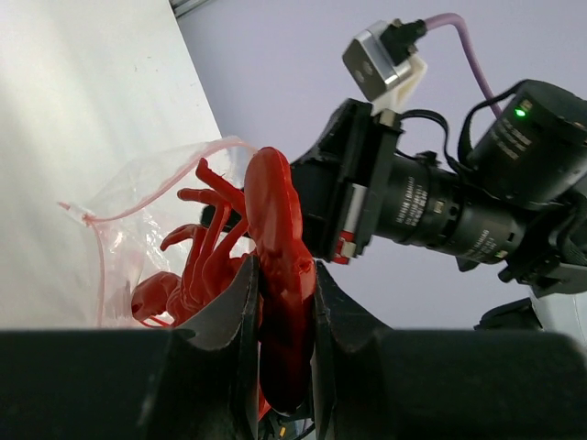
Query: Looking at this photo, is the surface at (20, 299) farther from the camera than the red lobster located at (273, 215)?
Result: yes
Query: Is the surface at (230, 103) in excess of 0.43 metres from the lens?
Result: yes
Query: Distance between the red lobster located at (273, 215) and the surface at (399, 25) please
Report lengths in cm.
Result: 17.3 centimetres
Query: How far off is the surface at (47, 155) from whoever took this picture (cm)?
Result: 33.9 centimetres
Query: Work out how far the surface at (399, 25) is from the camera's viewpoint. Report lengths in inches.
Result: 8.6 inches
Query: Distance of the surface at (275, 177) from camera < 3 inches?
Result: no
